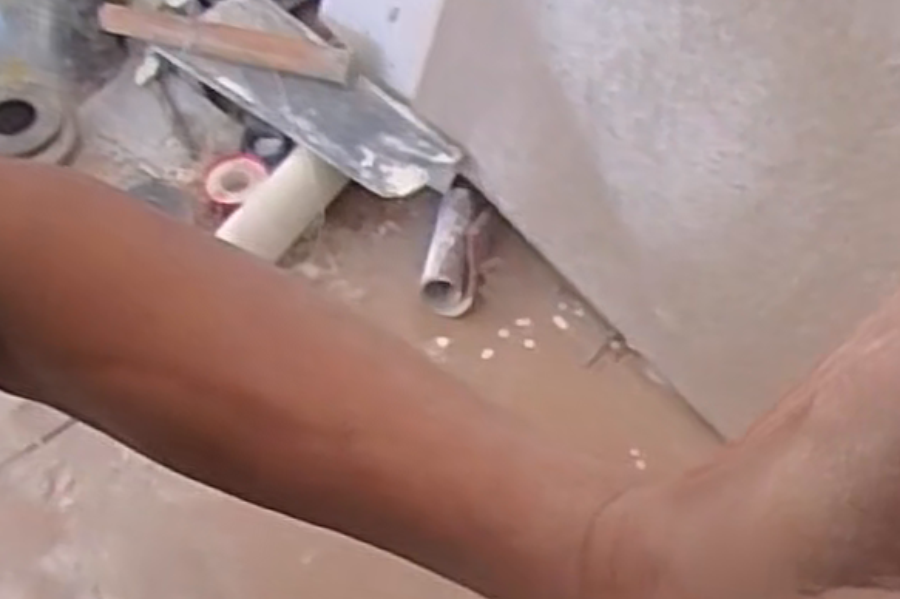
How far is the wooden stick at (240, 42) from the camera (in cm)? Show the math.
Opposite edges: (99, 15), (354, 66)
Physical size: about 22.2 cm
Size in the image = sqrt((354 - 99)^2 + (66 - 15)^2) = 260 px
Focal length: about 1130 px
Depth = focal length * physical size / size in the image = 1130 * 22.2 / 260 = 96.5 cm
